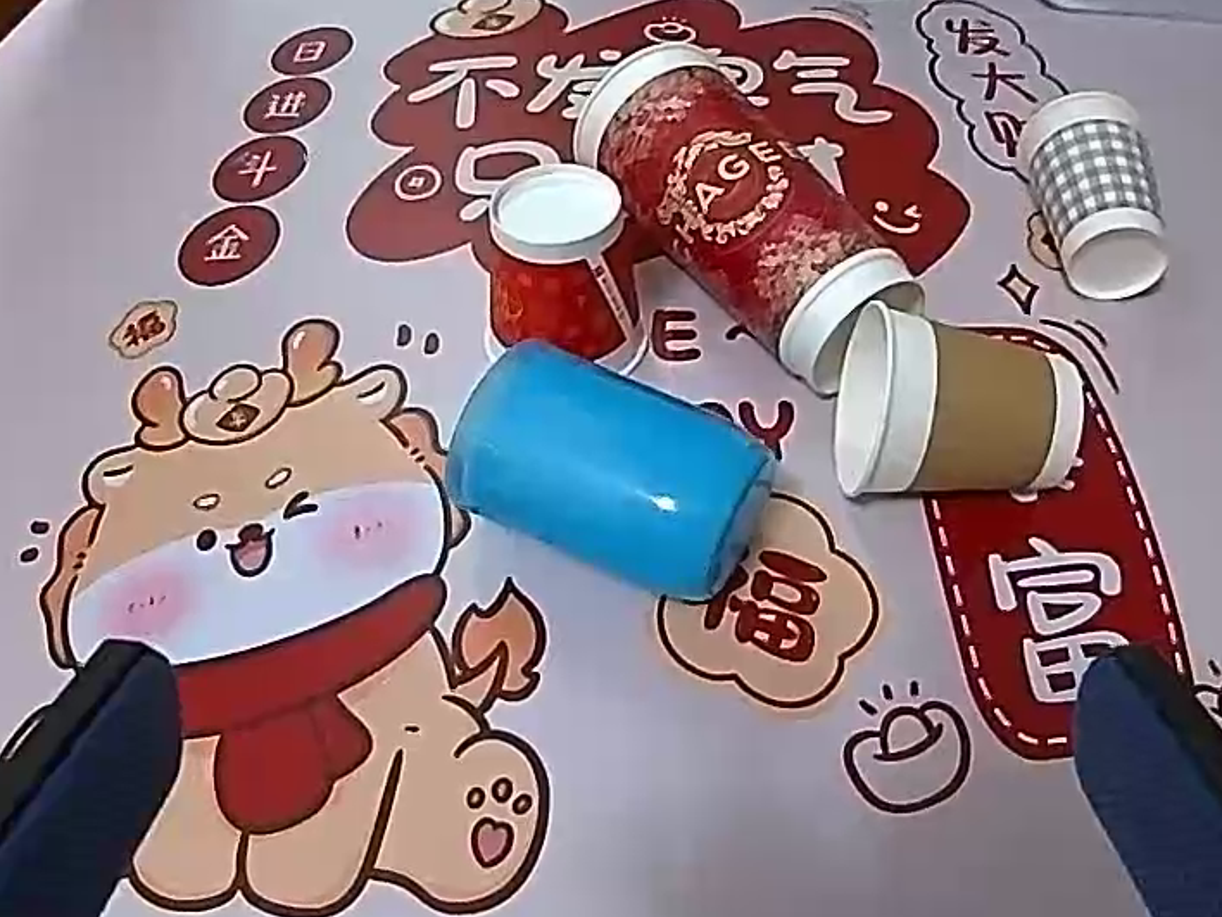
Which side is the brown paper cup at (943, 408) on compared to the tall red patterned cup at (722, 190) in the image, right or left?

Right.

Given that the small red cup at (558, 284) won't move, must the brown paper cup at (943, 408) go left or right to reach it?

Left.

Based on the image, is the brown paper cup at (943, 408) less than 39 millimetres across?

No.

Hey, can you tell me if the tall red patterned cup at (722, 190) is narrower than 100 millimetres?

Yes.

Should the brown paper cup at (943, 408) go down or up in the frame in order to reach the tall red patterned cup at (722, 190)?

Up.

